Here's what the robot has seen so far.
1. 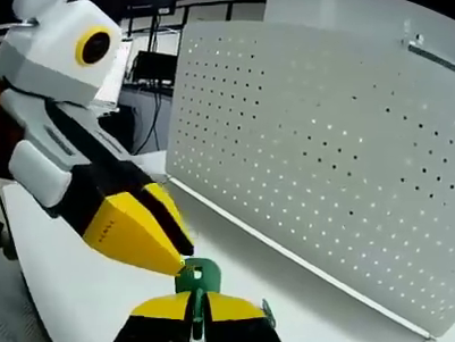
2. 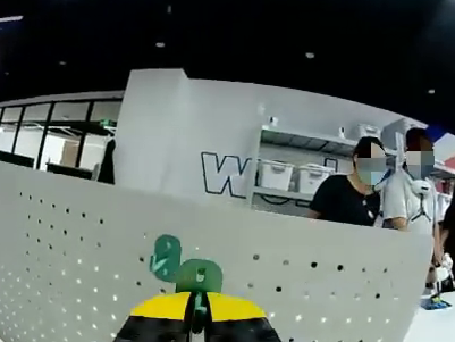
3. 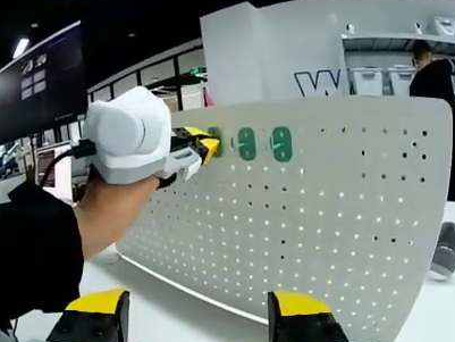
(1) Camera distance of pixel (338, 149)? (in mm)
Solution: 259 millimetres.
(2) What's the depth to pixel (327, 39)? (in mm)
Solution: 2303 millimetres.
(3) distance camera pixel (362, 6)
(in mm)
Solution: 1934 millimetres.
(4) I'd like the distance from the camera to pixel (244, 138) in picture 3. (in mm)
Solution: 325 millimetres.
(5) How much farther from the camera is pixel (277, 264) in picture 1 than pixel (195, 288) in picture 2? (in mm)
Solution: 264 millimetres.
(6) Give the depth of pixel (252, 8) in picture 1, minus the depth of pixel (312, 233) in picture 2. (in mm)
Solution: 2998 millimetres.
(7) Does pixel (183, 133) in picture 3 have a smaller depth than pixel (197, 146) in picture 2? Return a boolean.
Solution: True
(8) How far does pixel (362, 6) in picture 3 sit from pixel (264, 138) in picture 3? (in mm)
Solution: 2900 millimetres.
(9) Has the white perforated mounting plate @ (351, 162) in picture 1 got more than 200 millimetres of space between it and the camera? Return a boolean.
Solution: True
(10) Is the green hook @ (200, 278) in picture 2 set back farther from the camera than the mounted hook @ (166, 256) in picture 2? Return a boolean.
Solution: False
